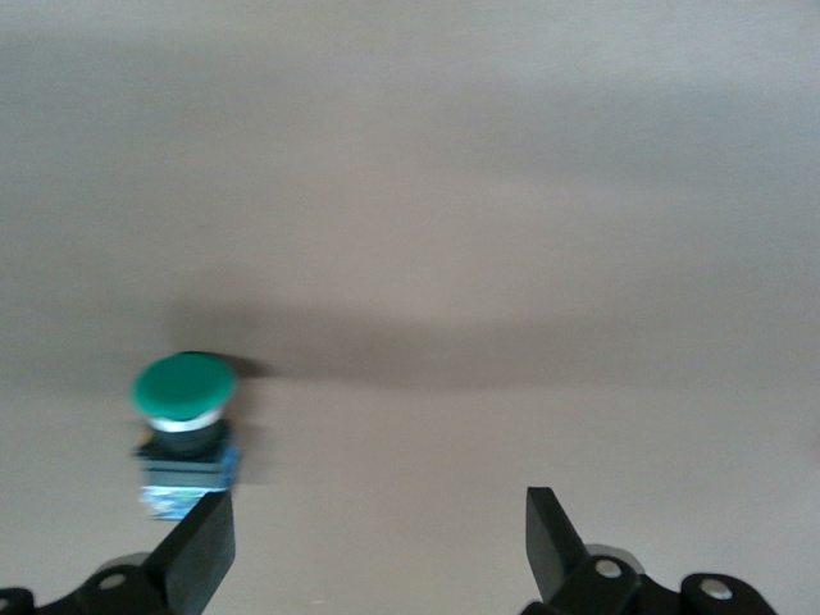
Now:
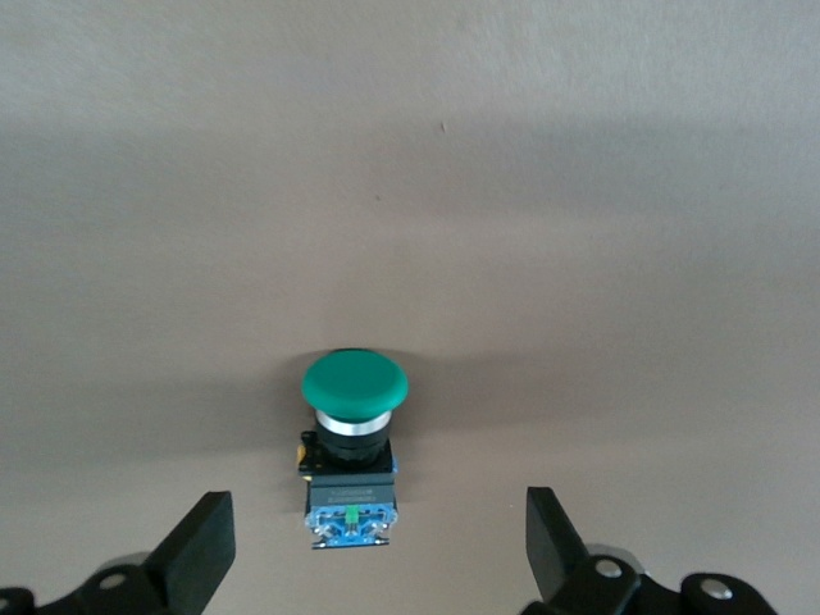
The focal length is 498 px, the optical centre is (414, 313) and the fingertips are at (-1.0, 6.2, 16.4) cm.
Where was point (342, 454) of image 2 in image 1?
[172, 445]
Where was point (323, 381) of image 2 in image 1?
[155, 385]
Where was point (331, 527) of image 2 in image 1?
[168, 504]
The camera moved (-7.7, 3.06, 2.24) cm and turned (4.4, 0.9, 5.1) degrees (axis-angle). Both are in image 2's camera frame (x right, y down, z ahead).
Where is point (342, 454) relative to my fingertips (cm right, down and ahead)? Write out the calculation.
In image 1: (172, 445)
Lens distortion: small
With the camera's turn undone = (172, 445) rotated by (-4.4, -0.9, -5.1) degrees = (171, 510)
Shift in x = 171 - 342 = -171 px
Pixels from centre = 171 - 414 = -243 px
Depth = (focal length * move right - pixels from centre * move ahead) / shift = (498 * (-7.7) - (-243) * 2.24) / (-171) = (-3834.6 - (-544.32)) / (-171) = -3290.28 / (-171) = 19.2 cm
Right of the camera = (x - centre x) * depth / focal length = (342 - 414) * 19.2 / 498 = -2.8 cm
Down from the camera = (y - centre y) * depth / focal length = (454 - 313) * 19.2 / 498 = 5.4 cm
From the fingertips = (right, down, depth) - fingertips = (-2.8, 5.4, 19.2) - (-1.0, 6.2, 16.4) = (-1.8, -0.8, 2.8) cm
If I closed now, would that point be between the fingertips? no
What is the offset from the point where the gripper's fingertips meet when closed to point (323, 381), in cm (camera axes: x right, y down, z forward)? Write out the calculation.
In image 1: (155, 385)
Lens distortion: small
With the camera's turn undone = (155, 385) rotated by (-4.4, -0.9, -5.1) degrees = (150, 449)
Shift in x = 150 - 323 = -173 px
Pixels from centre = 150 - 414 = -264 px
Depth = (focal length * move right - pixels from centre * move ahead) / shift = (498 * (-7.7) - (-264) * 2.24) / (-173) = (-3834.6 - (-591.36)) / (-173) = -3243.24 / (-173) = 18.7 cm
Right of the camera = (x - centre x) * depth / focal length = (323 - 414) * 18.7 / 498 = -3.4 cm
Down from the camera = (y - centre y) * depth / focal length = (381 - 313) * 18.7 / 498 = 2.6 cm
From the fingertips = (right, down, depth) - fingertips = (-3.4, 2.6, 18.7) - (-1.0, 6.2, 16.4) = (-2.4, -3.6, 2.3) cm
If I closed now, would that point be between the fingertips? no
